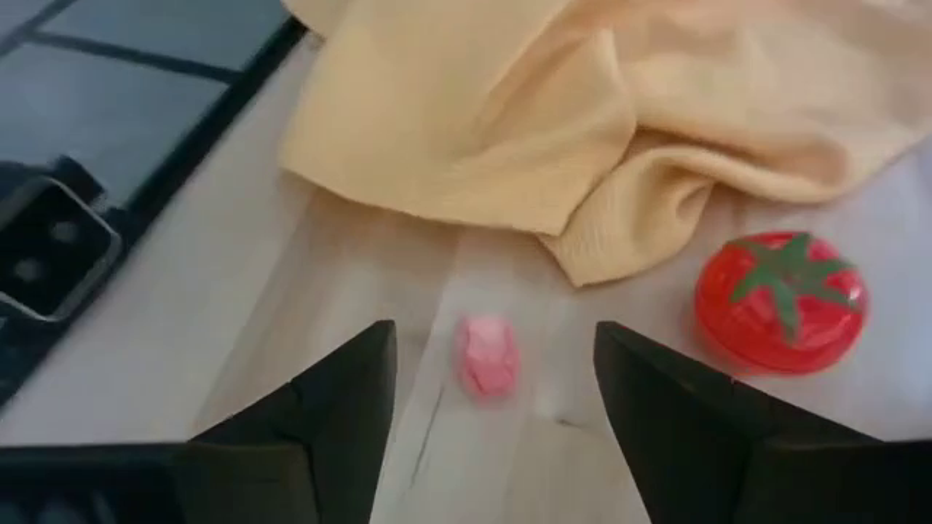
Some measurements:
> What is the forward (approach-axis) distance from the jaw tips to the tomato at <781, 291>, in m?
Looks like 0.054 m.
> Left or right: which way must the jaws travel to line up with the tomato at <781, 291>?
Going by the photo, right.
